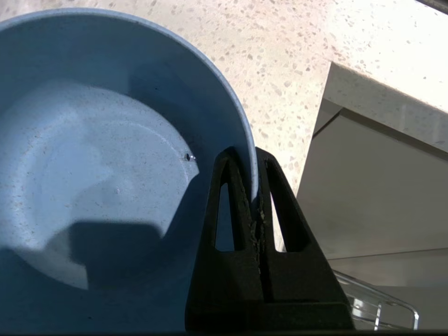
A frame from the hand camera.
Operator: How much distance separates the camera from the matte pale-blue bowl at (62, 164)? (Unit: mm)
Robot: 152mm or so.
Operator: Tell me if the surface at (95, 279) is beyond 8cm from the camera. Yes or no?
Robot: Yes
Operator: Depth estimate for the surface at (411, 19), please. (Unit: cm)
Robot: The camera is 22.9cm from the surface at (411, 19).
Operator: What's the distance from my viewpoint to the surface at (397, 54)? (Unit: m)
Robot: Maybe 0.219m.
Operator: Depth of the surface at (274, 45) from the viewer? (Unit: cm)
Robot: 20.4cm, roughly.
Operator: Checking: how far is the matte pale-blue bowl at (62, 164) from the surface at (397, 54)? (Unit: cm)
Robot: roughly 23.1cm
